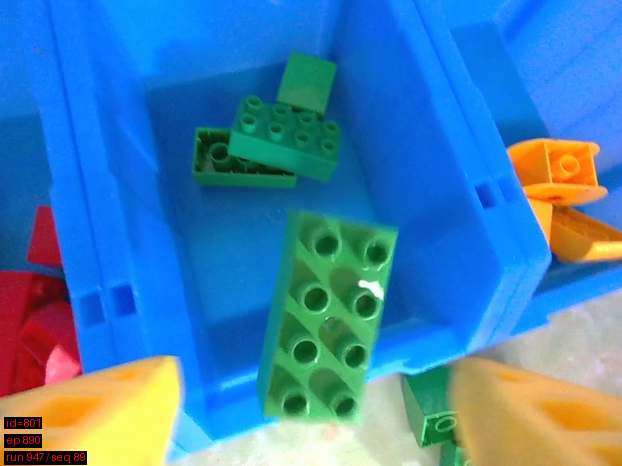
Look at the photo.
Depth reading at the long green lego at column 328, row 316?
About 11 cm.
